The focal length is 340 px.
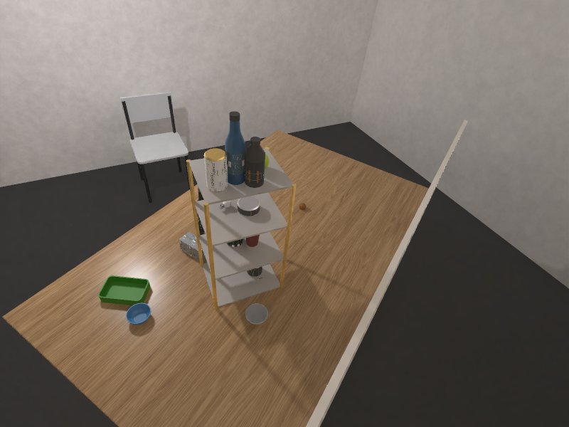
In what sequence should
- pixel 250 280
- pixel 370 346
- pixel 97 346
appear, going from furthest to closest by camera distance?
pixel 370 346, pixel 250 280, pixel 97 346

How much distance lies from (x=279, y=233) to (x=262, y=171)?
0.717m

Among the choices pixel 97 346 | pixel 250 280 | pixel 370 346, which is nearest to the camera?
pixel 97 346

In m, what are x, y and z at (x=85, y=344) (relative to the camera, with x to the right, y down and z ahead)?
(-0.729, 0.479, 1.235)

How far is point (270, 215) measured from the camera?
126.8 cm

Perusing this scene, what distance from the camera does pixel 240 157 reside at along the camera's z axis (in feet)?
3.363

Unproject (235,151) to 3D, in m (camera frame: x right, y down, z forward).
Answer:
(-0.146, -0.184, 1.006)

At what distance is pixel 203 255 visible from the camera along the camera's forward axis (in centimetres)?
154.9

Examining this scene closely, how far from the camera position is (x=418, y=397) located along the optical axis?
205.1cm

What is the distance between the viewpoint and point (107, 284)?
141.1cm

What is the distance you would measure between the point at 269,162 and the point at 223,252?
1.381ft

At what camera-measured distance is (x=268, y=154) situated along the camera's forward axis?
1.238m

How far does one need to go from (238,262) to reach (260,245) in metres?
0.130

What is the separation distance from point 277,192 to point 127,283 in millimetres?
934

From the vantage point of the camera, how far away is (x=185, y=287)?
57.13 inches

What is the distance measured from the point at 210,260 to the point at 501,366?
218.5 centimetres

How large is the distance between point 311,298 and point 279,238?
1.244 ft

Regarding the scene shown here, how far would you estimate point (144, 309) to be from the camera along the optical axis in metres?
1.345

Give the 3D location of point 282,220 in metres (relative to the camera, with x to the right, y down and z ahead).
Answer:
(-0.007, 0.028, 1.253)

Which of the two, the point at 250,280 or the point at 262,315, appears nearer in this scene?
the point at 262,315

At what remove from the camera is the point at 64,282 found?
141.8 centimetres

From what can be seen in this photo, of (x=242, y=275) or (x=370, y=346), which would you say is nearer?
(x=242, y=275)
